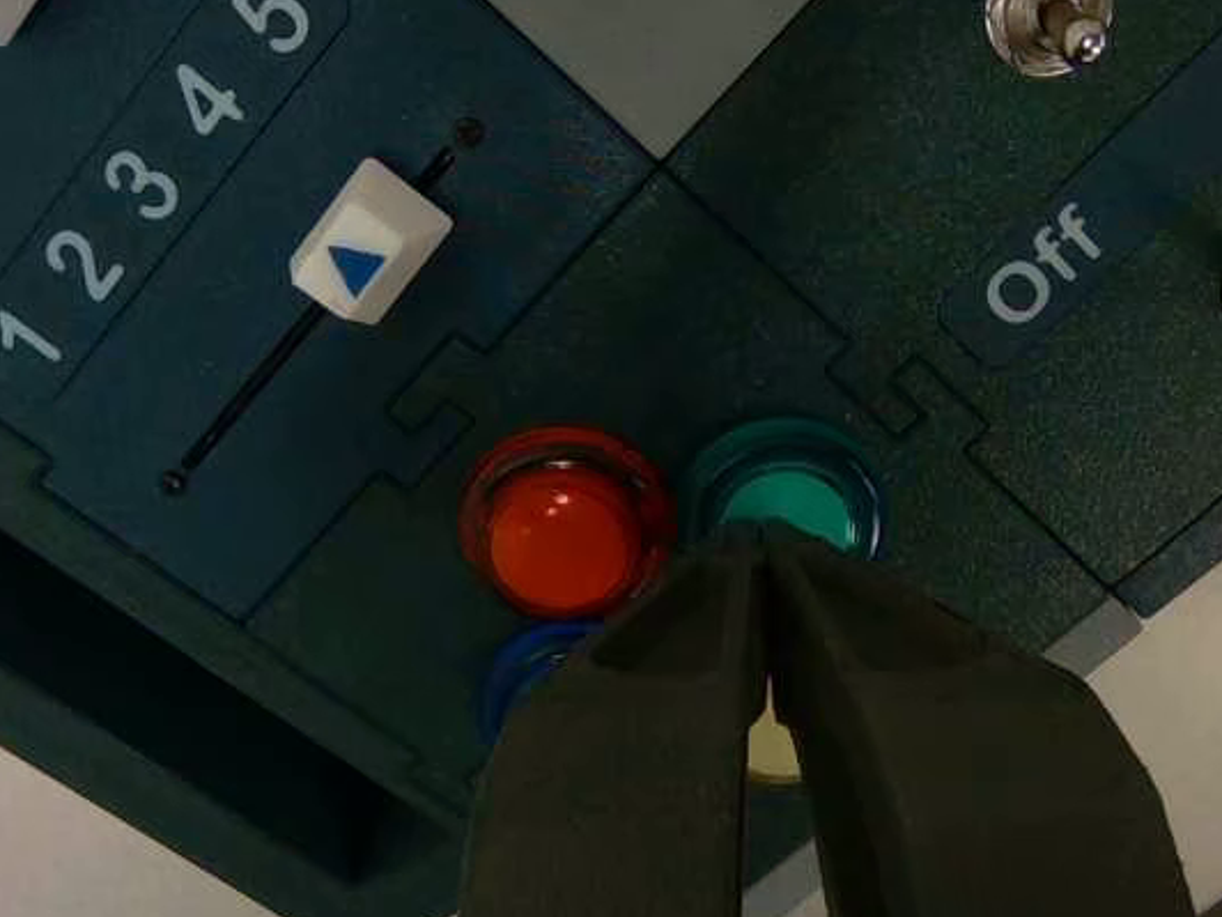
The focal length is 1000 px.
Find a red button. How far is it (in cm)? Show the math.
Position in the image: (563, 513)
Edge pixels: (499, 588), (633, 454)
Size in pixels = √((633 − 499)² + (588 − 454)²) = 190 px
Physical size ≈ 2.8 cm
Distance from the camera = focal length × physical size / size in pixels = 1000 × 2.8 / 190 = 14.7 cm
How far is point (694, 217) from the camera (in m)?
0.137
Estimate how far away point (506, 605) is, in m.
0.156
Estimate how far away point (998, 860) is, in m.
0.070
